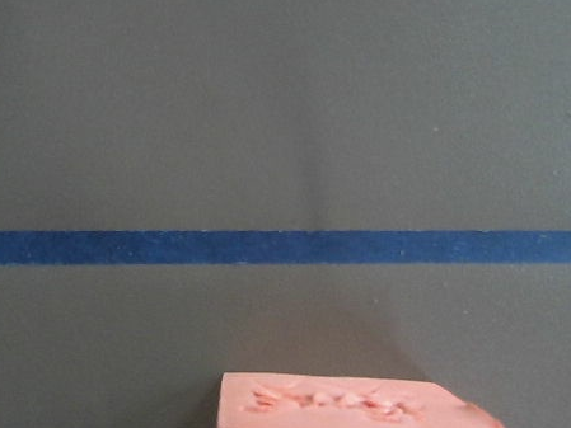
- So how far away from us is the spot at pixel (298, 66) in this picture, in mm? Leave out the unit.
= 175
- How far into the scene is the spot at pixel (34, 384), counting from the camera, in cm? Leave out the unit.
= 16.2
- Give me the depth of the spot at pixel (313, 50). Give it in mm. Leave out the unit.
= 176
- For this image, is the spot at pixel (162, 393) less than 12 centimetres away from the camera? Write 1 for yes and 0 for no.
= 0
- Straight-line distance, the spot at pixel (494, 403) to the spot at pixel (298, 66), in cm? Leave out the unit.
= 11.4
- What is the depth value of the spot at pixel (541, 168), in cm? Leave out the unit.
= 18.0
